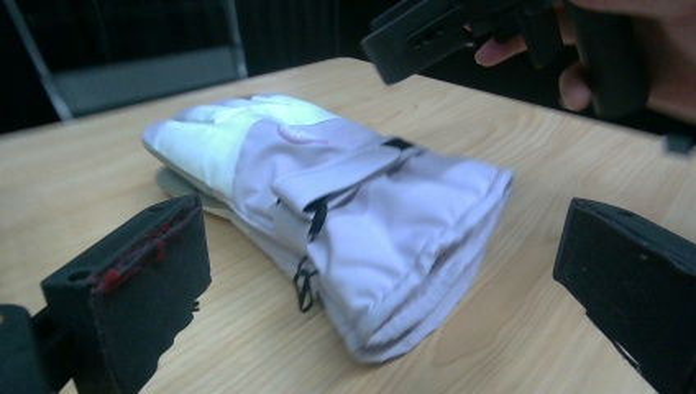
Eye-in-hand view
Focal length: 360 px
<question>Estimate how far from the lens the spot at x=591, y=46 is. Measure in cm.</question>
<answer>about 17.1 cm</answer>
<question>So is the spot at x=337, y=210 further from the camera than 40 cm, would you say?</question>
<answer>no</answer>
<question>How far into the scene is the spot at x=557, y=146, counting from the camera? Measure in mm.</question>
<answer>about 352 mm</answer>
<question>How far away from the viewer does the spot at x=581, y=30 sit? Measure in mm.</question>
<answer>about 169 mm</answer>
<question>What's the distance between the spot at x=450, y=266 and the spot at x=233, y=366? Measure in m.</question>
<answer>about 0.120 m</answer>
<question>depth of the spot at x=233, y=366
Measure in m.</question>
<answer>about 0.171 m</answer>
